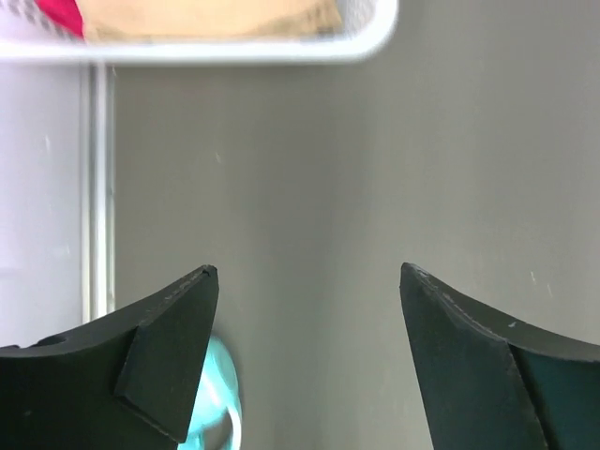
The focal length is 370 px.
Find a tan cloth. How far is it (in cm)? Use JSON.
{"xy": [153, 21], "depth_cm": 33.3}
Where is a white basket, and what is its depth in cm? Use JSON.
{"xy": [30, 37], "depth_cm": 33.5}
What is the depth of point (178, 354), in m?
0.107
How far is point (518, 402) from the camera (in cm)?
6.5
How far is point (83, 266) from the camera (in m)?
0.414
